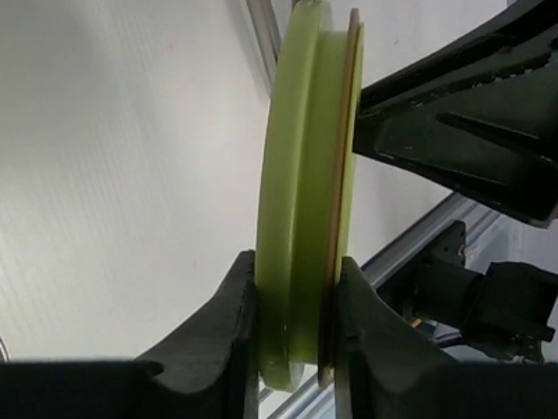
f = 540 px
- I'm trying to figure out how much farther back pixel 551,79 is than pixel 342,128. Any idea, in cm?
- Approximately 5.2 centimetres
- I'm trying to figure out how much farther back pixel 508,133 is than pixel 172,365. Any idea, in cm?
- Approximately 10.6 centimetres
- I'm trying to figure out how much farther back pixel 65,251 is than pixel 296,165. Any idea, in cm?
- Approximately 17.9 centimetres
- In this picture, how far from the camera is pixel 164,118, in cm?
- Approximately 31.4 centimetres
- Please compute the straight-line distance between pixel 164,118 and pixel 296,165. Use cm.
- Approximately 21.9 centimetres
